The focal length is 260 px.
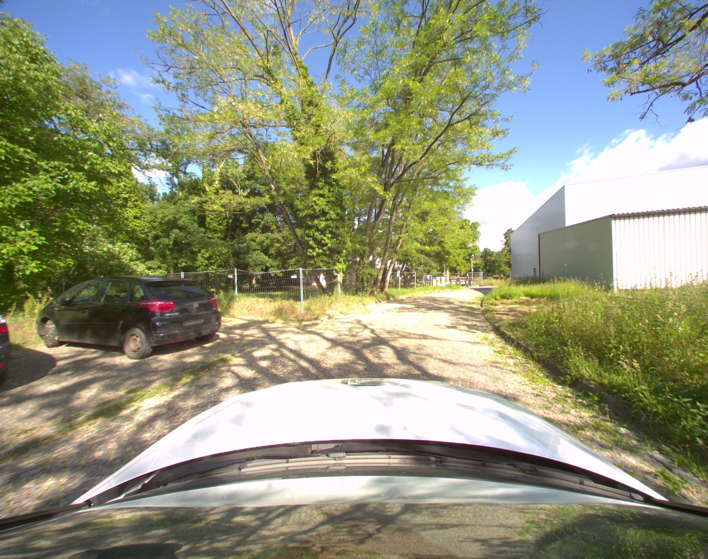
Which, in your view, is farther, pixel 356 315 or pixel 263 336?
pixel 356 315

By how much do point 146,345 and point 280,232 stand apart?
27.8 m

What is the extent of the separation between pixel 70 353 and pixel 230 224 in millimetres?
32981

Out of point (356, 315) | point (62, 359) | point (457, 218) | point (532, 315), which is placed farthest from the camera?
point (457, 218)

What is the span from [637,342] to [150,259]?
33278 millimetres

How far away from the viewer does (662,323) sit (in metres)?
3.39

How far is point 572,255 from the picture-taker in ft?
62.9

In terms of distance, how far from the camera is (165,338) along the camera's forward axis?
5242 millimetres

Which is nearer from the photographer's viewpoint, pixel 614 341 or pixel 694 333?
pixel 694 333

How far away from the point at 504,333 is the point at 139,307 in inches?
329

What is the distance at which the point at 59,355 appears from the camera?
5564 mm

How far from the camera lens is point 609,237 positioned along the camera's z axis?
46.7 feet

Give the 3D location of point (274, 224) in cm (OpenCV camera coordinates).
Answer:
(-967, -607, 3051)

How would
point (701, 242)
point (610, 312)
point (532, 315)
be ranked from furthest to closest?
point (701, 242)
point (532, 315)
point (610, 312)

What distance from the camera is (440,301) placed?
16.4 metres

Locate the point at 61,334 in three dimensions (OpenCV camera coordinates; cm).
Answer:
(-684, 128, 610)

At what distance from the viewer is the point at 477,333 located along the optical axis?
7.42 meters

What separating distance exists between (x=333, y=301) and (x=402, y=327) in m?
5.13

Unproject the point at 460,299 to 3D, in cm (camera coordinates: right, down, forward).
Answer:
(683, 142, 1782)

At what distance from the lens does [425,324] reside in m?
8.66

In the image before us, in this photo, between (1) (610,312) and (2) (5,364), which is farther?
(1) (610,312)

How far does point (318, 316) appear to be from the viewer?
1046 centimetres

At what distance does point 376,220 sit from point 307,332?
8885mm
